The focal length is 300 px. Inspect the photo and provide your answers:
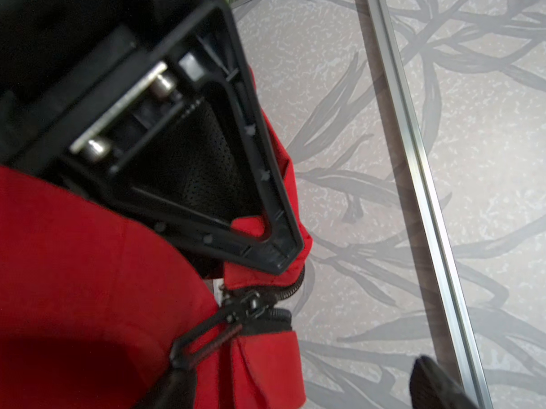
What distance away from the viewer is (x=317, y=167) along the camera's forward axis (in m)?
0.559

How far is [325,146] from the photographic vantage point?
55.9 cm

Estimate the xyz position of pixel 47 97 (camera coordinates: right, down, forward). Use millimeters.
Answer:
(-46, -21, 67)

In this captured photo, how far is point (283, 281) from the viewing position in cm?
12.1

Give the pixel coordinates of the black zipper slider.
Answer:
(241, 304)

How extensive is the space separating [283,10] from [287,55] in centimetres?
10.2

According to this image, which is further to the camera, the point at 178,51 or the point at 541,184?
the point at 541,184

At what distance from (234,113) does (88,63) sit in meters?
0.034

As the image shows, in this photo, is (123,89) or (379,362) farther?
(379,362)

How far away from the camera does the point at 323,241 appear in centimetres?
53.5

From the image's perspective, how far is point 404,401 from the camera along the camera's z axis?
44.7cm

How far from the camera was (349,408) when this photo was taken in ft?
1.567

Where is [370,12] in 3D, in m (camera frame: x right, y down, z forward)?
(0.175, -0.320, 0.515)

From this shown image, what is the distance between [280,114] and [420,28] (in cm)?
29.6

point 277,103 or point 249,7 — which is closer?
point 277,103

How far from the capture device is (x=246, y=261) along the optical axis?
10.3 cm

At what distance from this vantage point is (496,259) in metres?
0.423

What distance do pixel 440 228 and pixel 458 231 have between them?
0.054 metres
